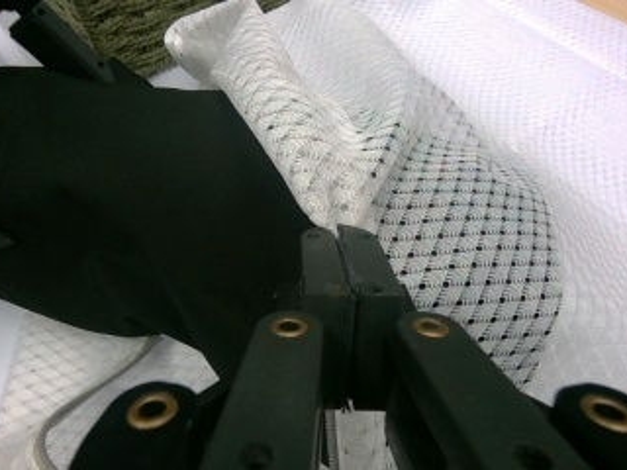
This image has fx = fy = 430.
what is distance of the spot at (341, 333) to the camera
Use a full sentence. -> The spot at (341, 333) has a depth from the camera of 3.1 inches.
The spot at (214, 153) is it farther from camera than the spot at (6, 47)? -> No.
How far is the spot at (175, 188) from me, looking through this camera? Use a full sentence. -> Looking through the camera, the spot at (175, 188) is about 6.1 inches away.
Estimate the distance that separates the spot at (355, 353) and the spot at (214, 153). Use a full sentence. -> The spot at (355, 353) and the spot at (214, 153) are 4.2 inches apart.
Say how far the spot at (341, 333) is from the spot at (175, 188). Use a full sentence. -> A string stretched from the spot at (341, 333) to the spot at (175, 188) would measure 4.0 inches.
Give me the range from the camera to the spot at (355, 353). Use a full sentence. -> The spot at (355, 353) appears at a camera distance of 3.1 inches.
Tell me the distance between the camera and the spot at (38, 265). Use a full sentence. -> The distance between the camera and the spot at (38, 265) comes out to 6.6 inches.
